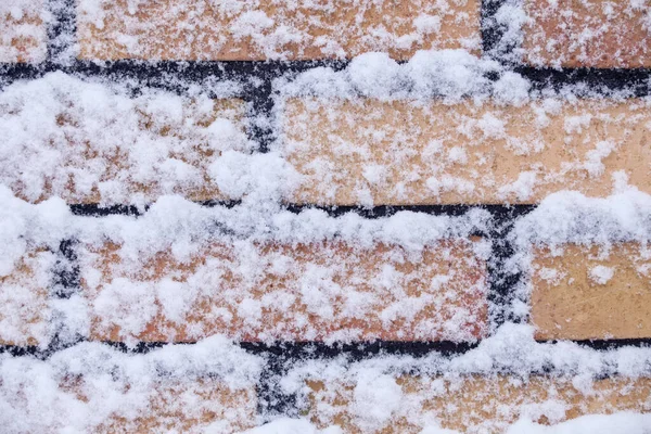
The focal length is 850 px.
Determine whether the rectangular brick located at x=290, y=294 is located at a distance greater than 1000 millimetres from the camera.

no

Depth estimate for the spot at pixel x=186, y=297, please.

roughly 452 millimetres

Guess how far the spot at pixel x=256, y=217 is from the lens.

roughly 448 millimetres

